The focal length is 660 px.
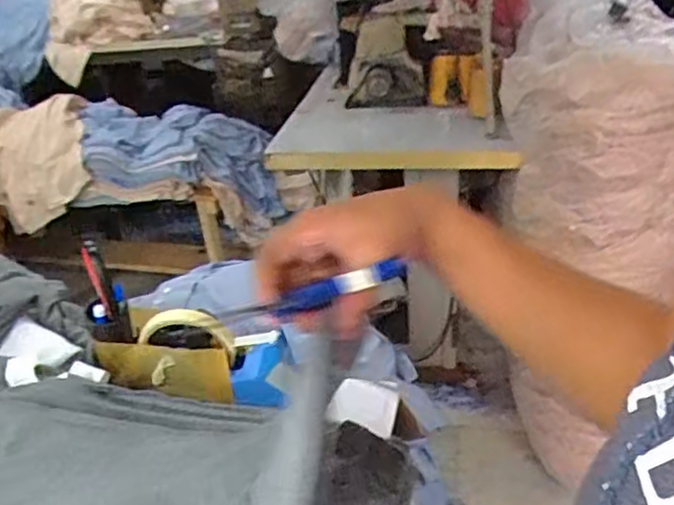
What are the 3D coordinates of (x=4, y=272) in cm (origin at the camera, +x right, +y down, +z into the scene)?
(-38.2, 2.3, 74.4)

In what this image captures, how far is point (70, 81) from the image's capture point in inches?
77.83

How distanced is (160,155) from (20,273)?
885mm

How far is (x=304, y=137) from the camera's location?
1390 mm

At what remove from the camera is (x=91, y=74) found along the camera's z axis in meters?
1.933

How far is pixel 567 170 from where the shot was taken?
117.9 cm

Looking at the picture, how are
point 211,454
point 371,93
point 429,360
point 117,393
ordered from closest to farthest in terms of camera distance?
1. point 211,454
2. point 117,393
3. point 371,93
4. point 429,360

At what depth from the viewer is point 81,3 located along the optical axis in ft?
6.154

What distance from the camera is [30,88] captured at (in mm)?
2020

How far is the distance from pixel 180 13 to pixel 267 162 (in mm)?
705

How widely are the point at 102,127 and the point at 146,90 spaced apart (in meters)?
0.386

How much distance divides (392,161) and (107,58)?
103.6 centimetres

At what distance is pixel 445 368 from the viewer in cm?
168.8

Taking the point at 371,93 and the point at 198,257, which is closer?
the point at 371,93

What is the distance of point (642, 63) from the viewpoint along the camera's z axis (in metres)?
1.120

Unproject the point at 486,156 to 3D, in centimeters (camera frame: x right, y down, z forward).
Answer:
(27.6, -17.8, 125.2)

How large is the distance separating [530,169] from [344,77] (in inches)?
18.98

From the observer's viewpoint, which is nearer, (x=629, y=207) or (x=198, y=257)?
(x=629, y=207)

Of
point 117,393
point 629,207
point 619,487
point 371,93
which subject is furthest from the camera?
point 371,93

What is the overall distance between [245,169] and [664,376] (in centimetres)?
149.2

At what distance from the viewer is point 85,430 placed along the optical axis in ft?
1.558

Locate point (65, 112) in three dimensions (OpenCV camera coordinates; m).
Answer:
(-0.703, -0.364, 1.689)

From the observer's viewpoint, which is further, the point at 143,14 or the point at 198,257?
the point at 198,257
